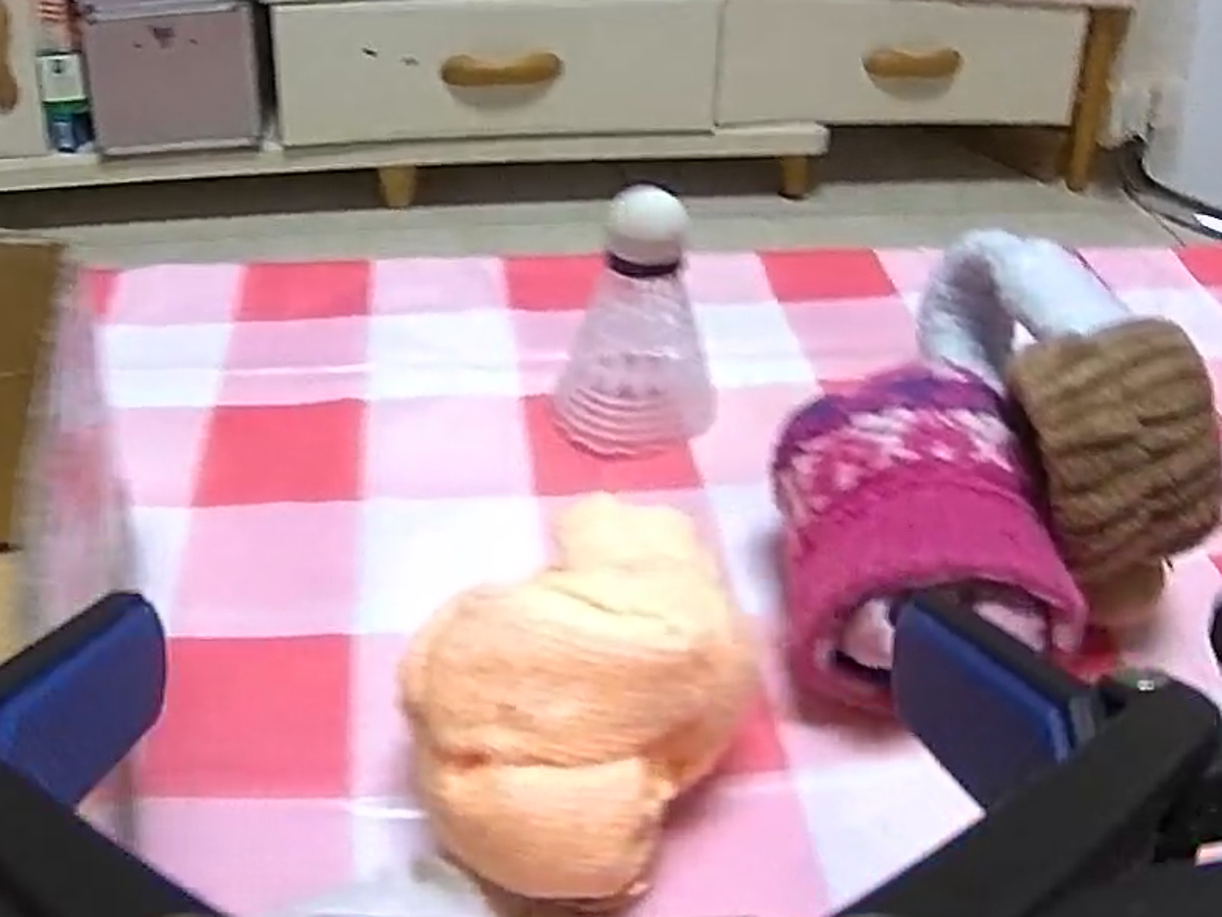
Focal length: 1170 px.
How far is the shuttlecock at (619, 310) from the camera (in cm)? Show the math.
Actual span ≈ 7.4 cm
Edge pixels: (607, 228), (641, 453)
Span in the image = √((641 - 607)² + (453 - 228)²) = 228 px
Distance from the camera = focal length · actual span / span in the image = 1170 · 7.4 / 228 = 38.0 cm
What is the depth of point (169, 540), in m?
0.338
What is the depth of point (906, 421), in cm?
30.1
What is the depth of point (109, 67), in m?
1.309
